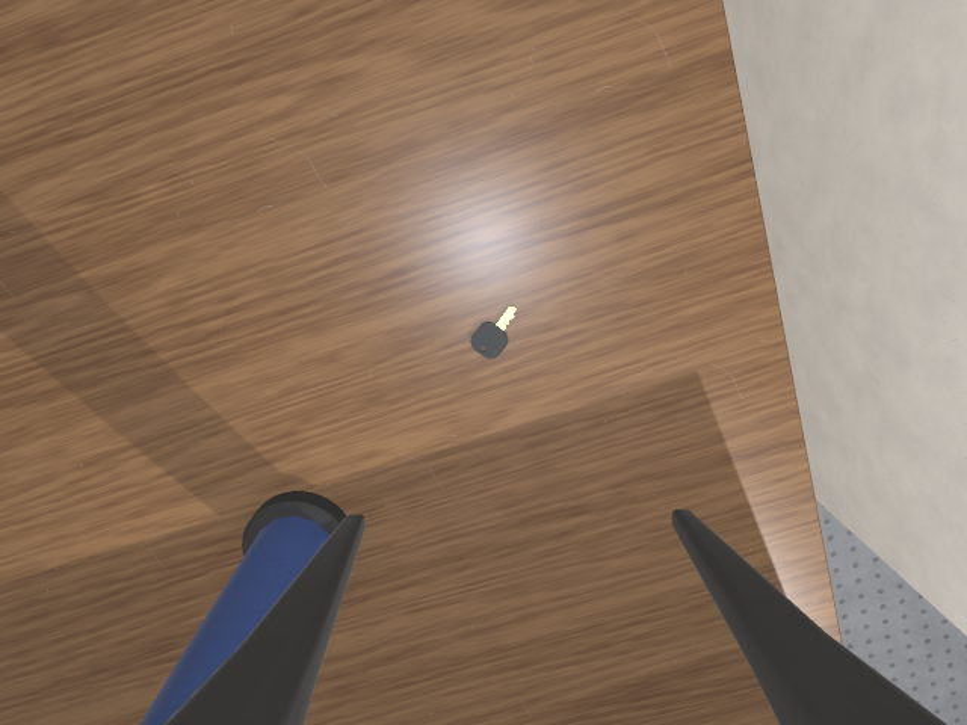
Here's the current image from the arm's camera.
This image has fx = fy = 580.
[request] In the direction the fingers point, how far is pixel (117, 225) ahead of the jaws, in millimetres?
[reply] 296mm or so.
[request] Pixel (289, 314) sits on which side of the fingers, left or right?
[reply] I'd say left.
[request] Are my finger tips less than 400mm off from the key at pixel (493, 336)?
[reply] yes
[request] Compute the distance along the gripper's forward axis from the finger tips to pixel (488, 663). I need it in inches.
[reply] Pixel (488, 663): 11.5in.
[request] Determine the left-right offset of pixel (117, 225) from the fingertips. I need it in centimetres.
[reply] 27.7cm to the left, roughly.
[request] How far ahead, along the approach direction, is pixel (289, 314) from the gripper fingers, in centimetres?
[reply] 29.5cm more.
